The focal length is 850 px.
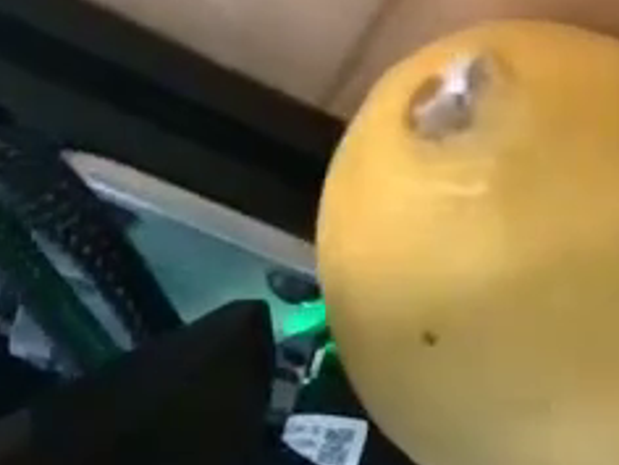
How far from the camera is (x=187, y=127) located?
0.139m

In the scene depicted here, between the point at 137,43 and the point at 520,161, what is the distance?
0.074 meters

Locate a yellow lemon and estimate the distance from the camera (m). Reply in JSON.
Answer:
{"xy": [559, 279], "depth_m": 0.082}

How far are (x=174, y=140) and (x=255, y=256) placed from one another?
22mm

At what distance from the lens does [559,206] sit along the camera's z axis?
0.081 metres

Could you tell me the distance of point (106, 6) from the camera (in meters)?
0.134

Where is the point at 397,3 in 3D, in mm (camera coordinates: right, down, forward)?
(11, -29, 109)

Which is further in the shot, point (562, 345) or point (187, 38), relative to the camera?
point (187, 38)

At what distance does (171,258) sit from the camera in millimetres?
155

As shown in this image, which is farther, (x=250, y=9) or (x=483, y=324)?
(x=250, y=9)

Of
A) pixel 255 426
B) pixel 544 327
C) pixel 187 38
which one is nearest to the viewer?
pixel 544 327

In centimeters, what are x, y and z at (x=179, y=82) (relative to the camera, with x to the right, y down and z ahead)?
(-1.9, -2.3, 13.7)

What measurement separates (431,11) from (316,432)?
81mm

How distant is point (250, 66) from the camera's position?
13.5 cm

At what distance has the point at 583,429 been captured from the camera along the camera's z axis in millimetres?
87

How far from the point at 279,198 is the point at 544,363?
0.062 m

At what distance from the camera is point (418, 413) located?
9.5 centimetres

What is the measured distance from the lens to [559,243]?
0.268ft
